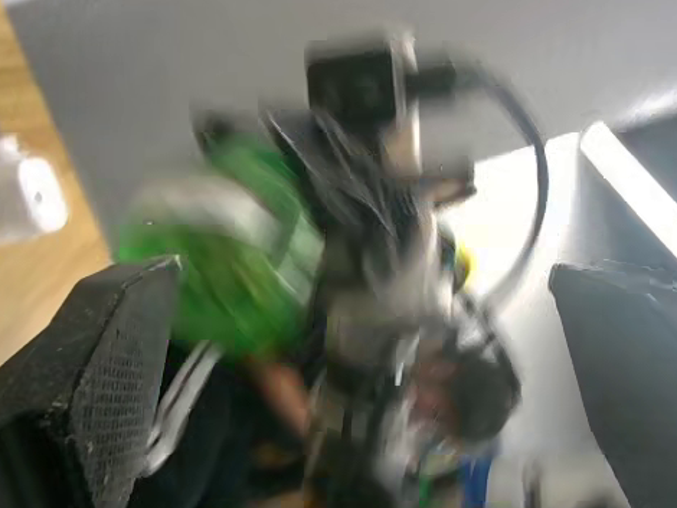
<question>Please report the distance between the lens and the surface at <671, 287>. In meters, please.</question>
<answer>0.084</answer>
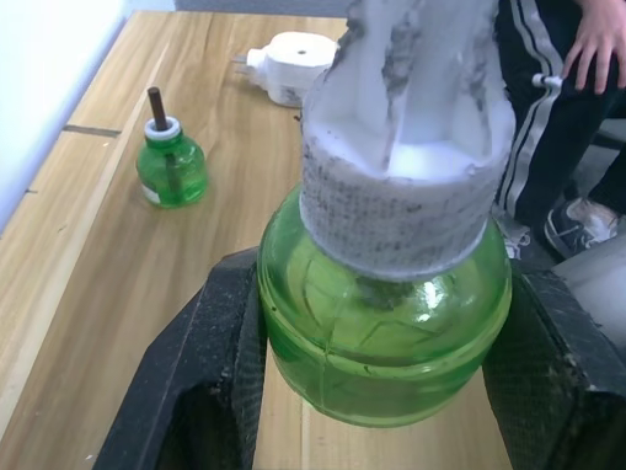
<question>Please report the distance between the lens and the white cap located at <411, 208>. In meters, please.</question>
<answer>0.056</answer>
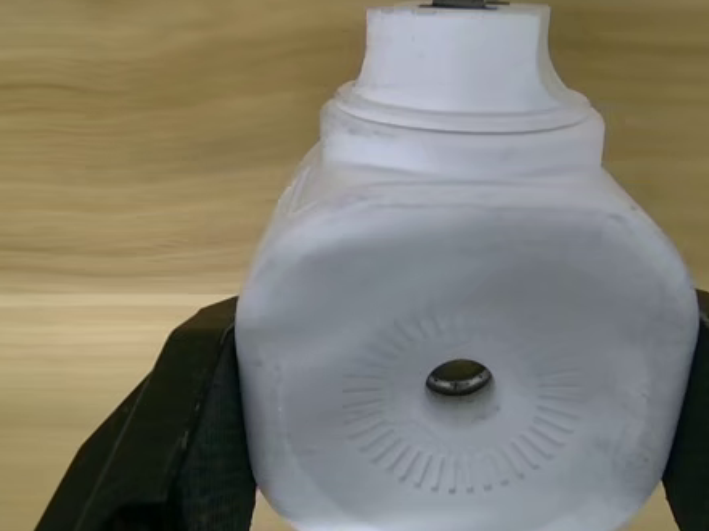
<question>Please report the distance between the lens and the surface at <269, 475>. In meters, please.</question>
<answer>0.085</answer>
